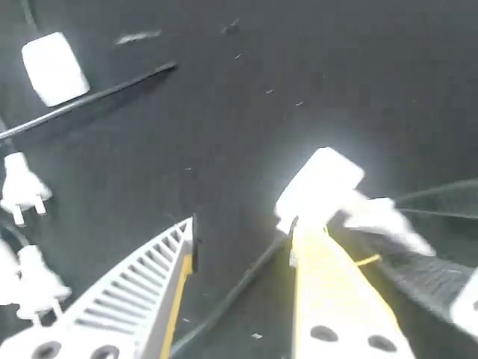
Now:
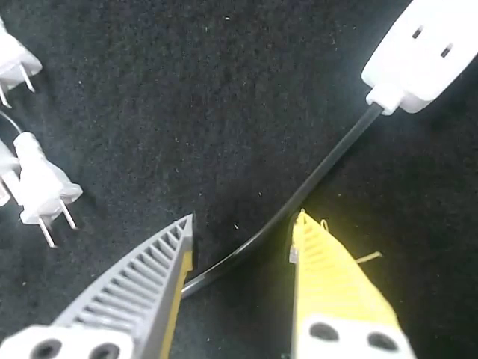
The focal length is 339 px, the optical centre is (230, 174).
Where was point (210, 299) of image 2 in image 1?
out of view
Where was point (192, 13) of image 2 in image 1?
[165, 161]
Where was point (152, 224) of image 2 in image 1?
hidden
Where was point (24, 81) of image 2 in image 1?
[32, 204]
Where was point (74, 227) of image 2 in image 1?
hidden
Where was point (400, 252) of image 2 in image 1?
hidden
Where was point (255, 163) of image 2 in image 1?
[204, 272]
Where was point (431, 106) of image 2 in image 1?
hidden
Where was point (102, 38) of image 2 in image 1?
[98, 175]
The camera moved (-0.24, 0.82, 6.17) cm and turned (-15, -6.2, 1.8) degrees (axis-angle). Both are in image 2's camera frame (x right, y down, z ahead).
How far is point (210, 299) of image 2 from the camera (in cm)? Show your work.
Same point in image 1: out of view, so can't triangulate
Depth: about 13.5 cm
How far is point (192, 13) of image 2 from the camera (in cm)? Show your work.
Same point in image 1: (165, 161)
Lens distortion: small
Corrected for the turn = (165, 161) rotated by (15, 6.2, -1.8) degrees = (199, 72)
Disparity in y = 72 - 13 = 59 px
Pixels from centre = 72 - 174 = -102 px
Depth = (focal length * move down - pixels from centre * move ahead) / disparity = (339 * 0.82 - (-102) * 6.17) / 59 = (277.98 - (-629.34)) / 59 = 907.32 / 59 = 15.4 cm
